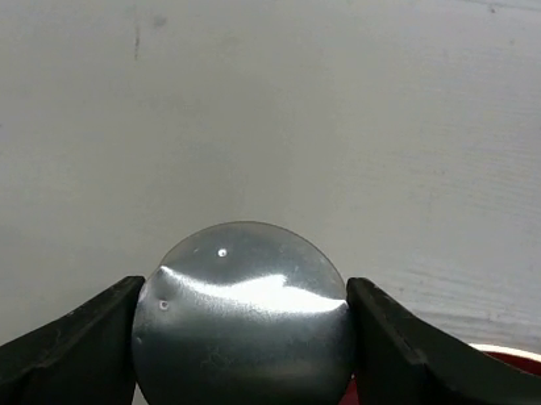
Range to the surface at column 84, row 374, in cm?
~9.8 centimetres

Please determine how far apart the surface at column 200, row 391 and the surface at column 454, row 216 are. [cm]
~21.8 centimetres

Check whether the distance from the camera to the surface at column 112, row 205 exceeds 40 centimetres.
no

